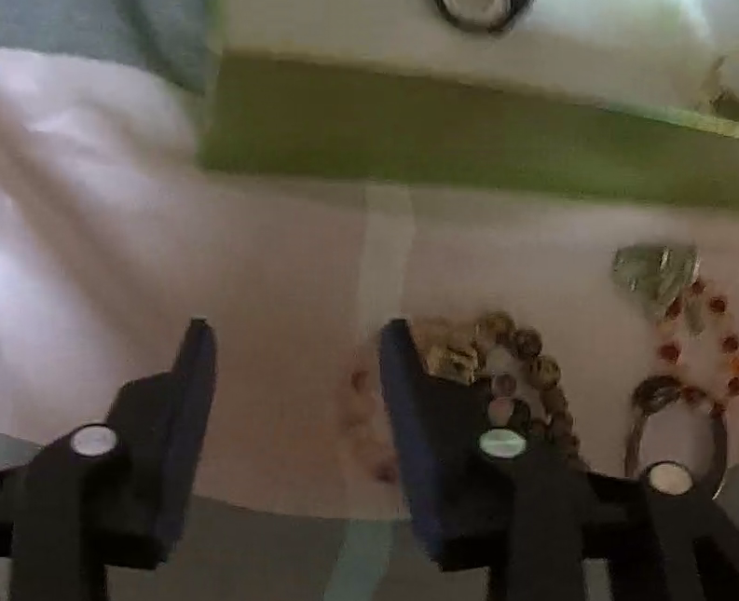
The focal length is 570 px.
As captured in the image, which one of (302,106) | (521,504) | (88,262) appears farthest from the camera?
(88,262)

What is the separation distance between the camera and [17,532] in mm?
58

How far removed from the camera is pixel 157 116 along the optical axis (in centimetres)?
16.6

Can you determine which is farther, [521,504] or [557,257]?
[557,257]

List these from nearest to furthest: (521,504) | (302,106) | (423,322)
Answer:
(521,504), (302,106), (423,322)

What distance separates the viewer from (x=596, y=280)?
0.208m

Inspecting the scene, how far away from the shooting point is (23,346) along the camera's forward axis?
0.145 metres

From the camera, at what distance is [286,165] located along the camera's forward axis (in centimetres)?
16.6

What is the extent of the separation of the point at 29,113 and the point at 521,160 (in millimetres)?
158

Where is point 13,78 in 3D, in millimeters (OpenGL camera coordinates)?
(-117, 69, -152)

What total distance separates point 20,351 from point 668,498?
0.528 ft

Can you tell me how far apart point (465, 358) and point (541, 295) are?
1.51 inches

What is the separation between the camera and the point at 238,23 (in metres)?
0.177

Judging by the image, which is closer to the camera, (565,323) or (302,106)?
(302,106)

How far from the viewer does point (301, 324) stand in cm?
17.2

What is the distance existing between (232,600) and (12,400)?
8.8 cm

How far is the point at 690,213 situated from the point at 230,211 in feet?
0.651

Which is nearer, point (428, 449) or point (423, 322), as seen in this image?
point (428, 449)

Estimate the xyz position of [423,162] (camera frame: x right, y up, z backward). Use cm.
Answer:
(1.7, 4.1, -16.9)

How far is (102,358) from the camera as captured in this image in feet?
0.499

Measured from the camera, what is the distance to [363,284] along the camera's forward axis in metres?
0.180

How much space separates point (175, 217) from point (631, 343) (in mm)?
173

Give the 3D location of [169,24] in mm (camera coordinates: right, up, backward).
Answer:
(-68, 93, -171)
